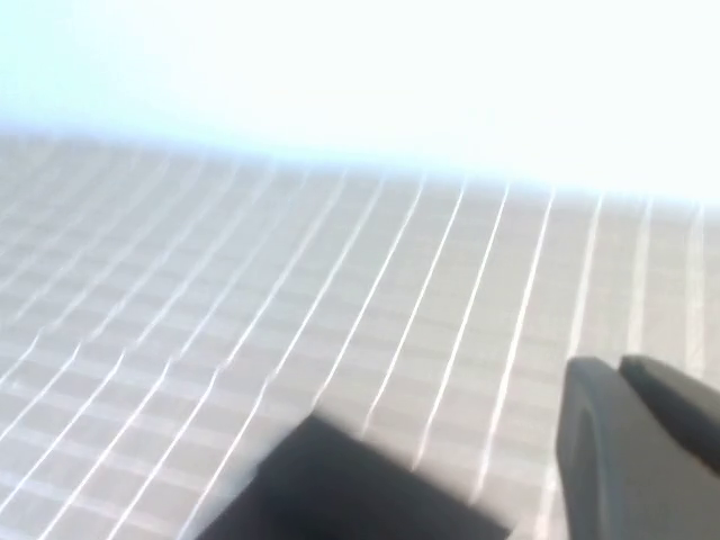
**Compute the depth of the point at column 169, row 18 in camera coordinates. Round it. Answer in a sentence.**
Along the camera's viewing axis, the point at column 169, row 18 is 31 inches out.

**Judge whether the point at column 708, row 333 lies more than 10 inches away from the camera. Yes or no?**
Yes.

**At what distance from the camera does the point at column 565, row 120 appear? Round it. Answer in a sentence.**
Relative to the camera, the point at column 565, row 120 sits at a depth of 27 inches.

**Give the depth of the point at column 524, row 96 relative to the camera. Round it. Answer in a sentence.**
The distance from the camera to the point at column 524, row 96 is 27 inches.

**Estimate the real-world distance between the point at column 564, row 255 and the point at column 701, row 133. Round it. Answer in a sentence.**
A straight line from the point at column 564, row 255 to the point at column 701, row 133 would be 7 inches long.

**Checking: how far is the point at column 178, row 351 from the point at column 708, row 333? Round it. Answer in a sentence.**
The 3D distance between the point at column 178, row 351 and the point at column 708, row 333 comes to 18 inches.

